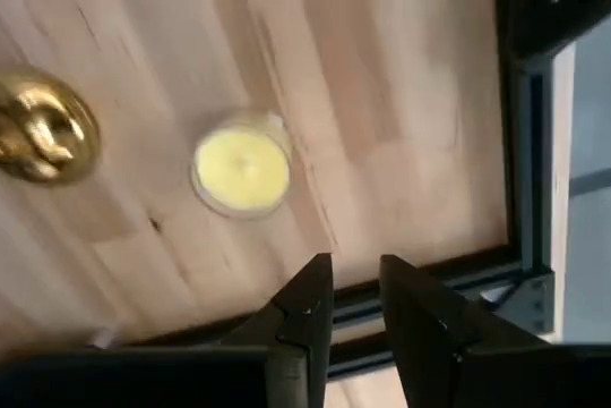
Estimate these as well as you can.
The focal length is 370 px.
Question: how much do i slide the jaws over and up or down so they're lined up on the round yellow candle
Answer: left by 5.6 centimeters / up by 1.2 centimeters

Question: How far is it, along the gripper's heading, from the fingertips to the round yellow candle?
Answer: 9.2 centimeters

